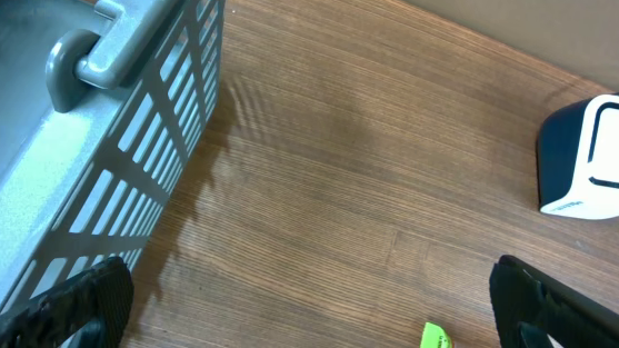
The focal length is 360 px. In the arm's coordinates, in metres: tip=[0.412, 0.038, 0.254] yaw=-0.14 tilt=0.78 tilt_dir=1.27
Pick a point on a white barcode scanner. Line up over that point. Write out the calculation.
White barcode scanner: pixel (599, 135)
Going straight down, the gripper lands at: (268, 268)
Gap right in the picture ≈ 0.319 m
Gap up in the picture ≈ 0.128 m
Picture right, in the arm's axes = (cos(yaw), sin(yaw)) = (cos(-0.14), sin(-0.14)) = (0.990, -0.140)
Picture up, in the arm's axes = (-sin(yaw), cos(yaw)) = (0.140, 0.990)
Move = gap right * picture right + gap up * picture up = 0.319 * (0.990, -0.140) + 0.128 * (0.140, 0.990) = (0.334, 0.082) m
New position = tip + move = (0.412, 0.038) + (0.334, 0.082) = (0.746, 0.120) m
Distance to move = sqrt(0.334^2 + 0.082^2) = 0.344 m
Already lined up (within 0.02 m)? 0.344 >= 0.02, so no
